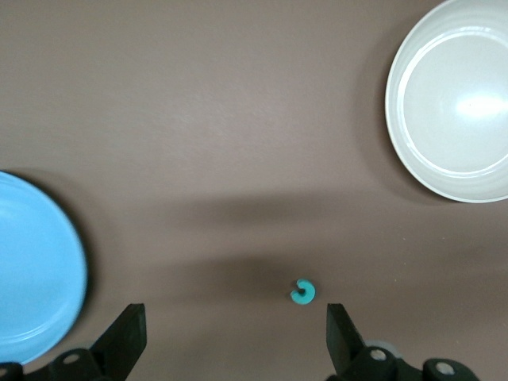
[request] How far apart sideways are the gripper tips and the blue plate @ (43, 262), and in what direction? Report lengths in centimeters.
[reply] Left 20.3 centimeters
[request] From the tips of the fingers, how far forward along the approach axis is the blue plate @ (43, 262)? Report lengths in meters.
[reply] Roughly 0.139 meters
